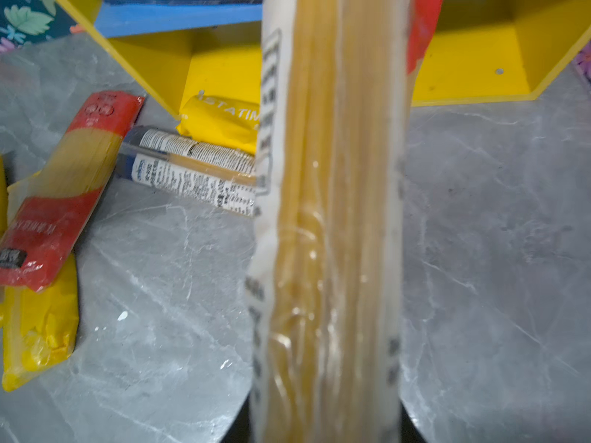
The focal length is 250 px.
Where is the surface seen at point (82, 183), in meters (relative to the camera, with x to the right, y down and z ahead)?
(-0.286, -0.049, 0.365)

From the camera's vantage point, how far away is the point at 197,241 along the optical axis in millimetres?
342

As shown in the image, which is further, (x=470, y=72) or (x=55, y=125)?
(x=55, y=125)

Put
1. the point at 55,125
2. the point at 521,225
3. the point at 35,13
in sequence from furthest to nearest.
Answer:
the point at 35,13, the point at 55,125, the point at 521,225

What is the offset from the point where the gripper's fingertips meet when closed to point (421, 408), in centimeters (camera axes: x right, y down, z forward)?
(11.6, 12.4, 14.2)

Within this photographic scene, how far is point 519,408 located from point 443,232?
16.8cm

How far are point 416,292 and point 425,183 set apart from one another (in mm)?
124

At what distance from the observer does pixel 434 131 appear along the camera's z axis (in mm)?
307

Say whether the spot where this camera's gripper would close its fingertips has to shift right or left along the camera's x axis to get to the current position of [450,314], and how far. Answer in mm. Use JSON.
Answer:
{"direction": "right", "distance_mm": 156}

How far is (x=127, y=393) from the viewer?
12.16 inches

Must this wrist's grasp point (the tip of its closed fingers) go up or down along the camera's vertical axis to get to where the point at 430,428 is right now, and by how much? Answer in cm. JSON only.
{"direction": "down", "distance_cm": 13.8}

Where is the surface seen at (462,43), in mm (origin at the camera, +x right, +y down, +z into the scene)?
(233, -234, 318)

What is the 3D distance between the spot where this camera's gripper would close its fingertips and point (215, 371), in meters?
0.244

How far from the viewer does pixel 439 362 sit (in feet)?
0.796

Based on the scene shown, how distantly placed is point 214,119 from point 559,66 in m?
0.405

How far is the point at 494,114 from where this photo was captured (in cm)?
29.4

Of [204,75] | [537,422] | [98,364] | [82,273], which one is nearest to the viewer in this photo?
[537,422]

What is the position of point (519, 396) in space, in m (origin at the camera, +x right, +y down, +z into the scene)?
(0.212, 0.156, 0.220)

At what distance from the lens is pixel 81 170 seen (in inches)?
14.59

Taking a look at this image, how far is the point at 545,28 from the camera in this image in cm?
25.3

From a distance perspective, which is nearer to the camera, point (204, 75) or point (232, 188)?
point (232, 188)

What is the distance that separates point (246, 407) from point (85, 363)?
0.375 m

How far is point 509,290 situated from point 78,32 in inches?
32.53

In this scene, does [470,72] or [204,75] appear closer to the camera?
[470,72]

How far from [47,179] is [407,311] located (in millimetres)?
487

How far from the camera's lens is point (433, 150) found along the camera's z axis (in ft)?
0.986

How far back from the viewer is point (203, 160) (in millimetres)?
330
